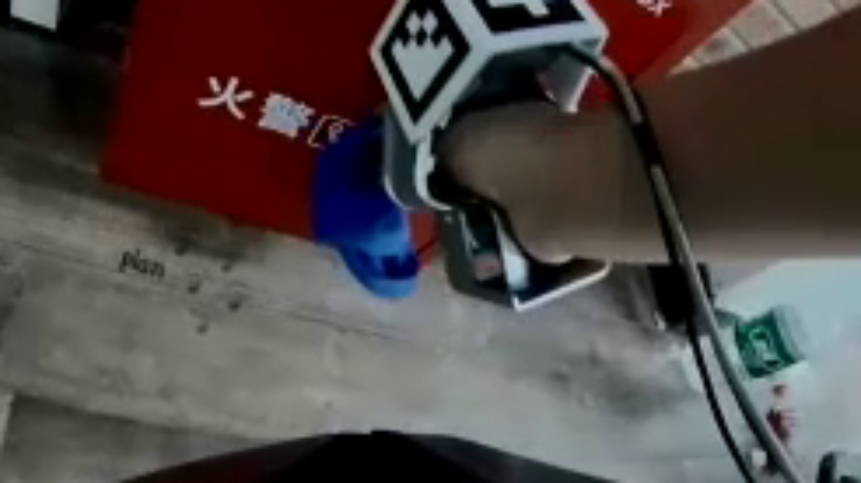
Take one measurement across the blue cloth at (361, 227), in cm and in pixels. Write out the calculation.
Physical span ~ 11.8 cm
Opposite edges: (337, 140), (381, 295)
Apparent span = sqrt((381 - 337)**2 + (295 - 140)**2) = 161 px
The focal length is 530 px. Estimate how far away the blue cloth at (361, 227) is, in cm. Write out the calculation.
Depth = focal length * physical span / apparent span = 530 * 11.8 / 161 = 38.8 cm
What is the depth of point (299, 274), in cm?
51.9
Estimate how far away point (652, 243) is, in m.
0.186
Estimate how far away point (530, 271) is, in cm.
25.3
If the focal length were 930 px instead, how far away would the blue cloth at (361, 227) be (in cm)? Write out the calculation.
Depth = focal length * physical span / apparent span = 930 * 11.8 / 161 = 68.2 cm
